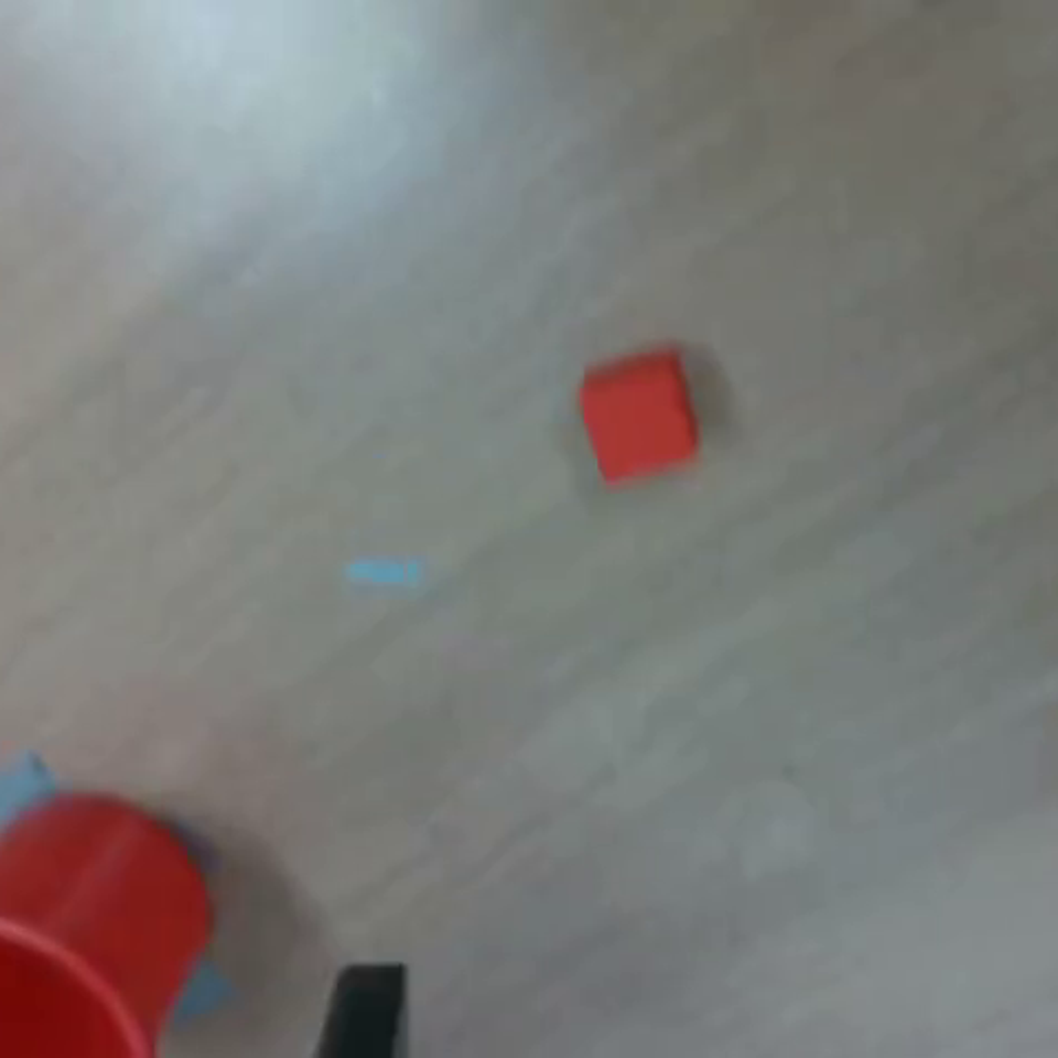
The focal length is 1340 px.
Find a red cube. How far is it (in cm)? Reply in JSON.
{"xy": [638, 413], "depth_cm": 34.7}
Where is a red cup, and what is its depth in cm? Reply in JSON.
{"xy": [56, 953], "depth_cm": 39.1}
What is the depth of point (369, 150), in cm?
35.6
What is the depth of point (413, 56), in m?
0.345
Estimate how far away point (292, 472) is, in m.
0.397
